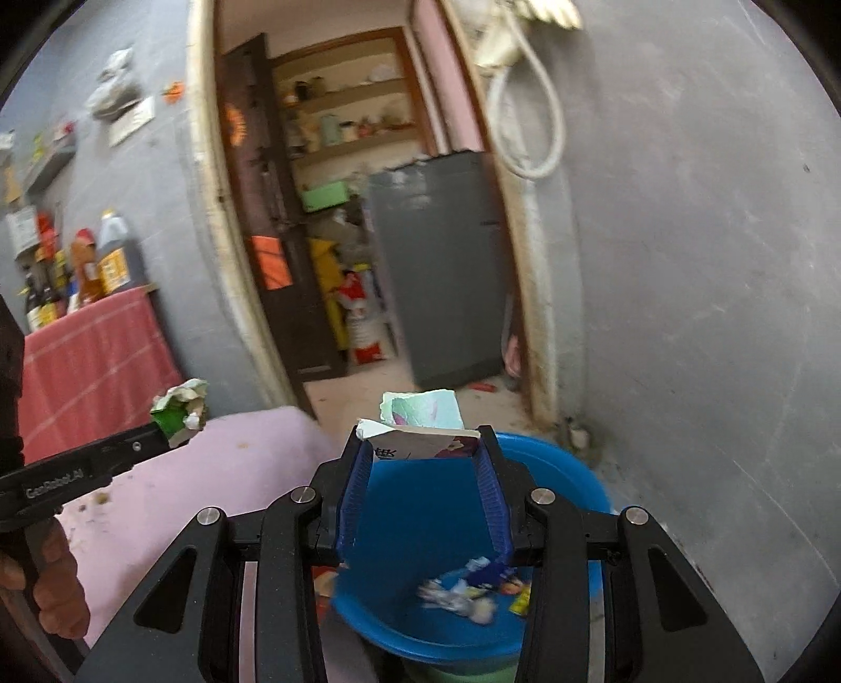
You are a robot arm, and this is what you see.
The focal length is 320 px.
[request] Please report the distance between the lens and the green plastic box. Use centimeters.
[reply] Around 161.8 cm
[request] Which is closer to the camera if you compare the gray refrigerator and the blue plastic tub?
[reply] The blue plastic tub
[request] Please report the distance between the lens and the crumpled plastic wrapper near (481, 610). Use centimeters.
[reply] Around 35.1 cm
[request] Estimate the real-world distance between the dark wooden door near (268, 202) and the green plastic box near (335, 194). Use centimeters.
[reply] Around 42.6 cm
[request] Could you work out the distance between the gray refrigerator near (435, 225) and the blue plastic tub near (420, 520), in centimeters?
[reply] Around 91.9 cm
